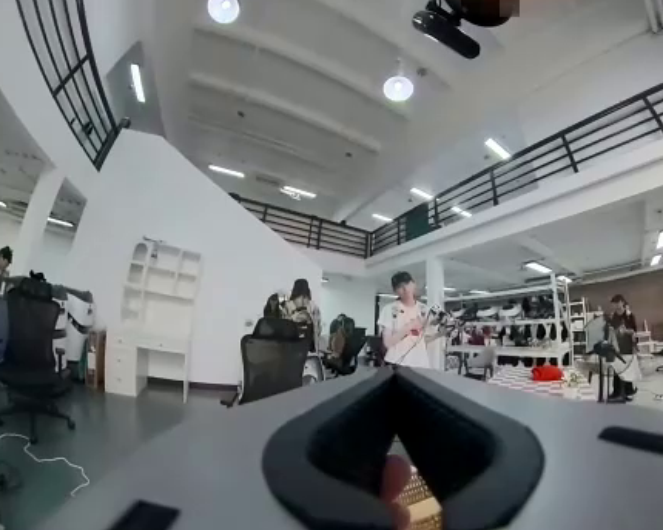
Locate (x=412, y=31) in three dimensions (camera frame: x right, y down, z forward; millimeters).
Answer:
(1242, -4337, 2913)

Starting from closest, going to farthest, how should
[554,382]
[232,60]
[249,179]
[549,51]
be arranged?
[554,382], [549,51], [232,60], [249,179]

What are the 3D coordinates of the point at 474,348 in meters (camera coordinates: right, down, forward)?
(2.002, 1.279, 2.876)

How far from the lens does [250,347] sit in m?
1.89

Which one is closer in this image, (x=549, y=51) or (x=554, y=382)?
(x=554, y=382)

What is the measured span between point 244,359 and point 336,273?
166.28 inches

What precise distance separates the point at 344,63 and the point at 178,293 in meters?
5.32

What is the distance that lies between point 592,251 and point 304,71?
7573 millimetres

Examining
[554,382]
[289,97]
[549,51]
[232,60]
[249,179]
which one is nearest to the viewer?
[554,382]

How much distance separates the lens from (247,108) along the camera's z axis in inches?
213.11

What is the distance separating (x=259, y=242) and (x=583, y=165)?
5007 millimetres

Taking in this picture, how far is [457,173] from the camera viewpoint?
544.9 cm

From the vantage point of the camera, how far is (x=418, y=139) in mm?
4891

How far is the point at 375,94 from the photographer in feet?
15.06

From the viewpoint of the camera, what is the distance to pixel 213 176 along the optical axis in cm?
824.0

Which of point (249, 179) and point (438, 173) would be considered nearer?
point (438, 173)

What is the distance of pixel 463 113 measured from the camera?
3681mm

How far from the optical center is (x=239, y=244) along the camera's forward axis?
12.248ft

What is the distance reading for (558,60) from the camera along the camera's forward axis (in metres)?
1.76

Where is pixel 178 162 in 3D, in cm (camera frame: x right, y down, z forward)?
(-258.2, -159.1, 343.5)

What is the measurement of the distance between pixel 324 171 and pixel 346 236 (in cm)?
275.5

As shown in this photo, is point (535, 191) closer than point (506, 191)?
Yes

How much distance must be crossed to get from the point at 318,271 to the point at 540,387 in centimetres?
363.5
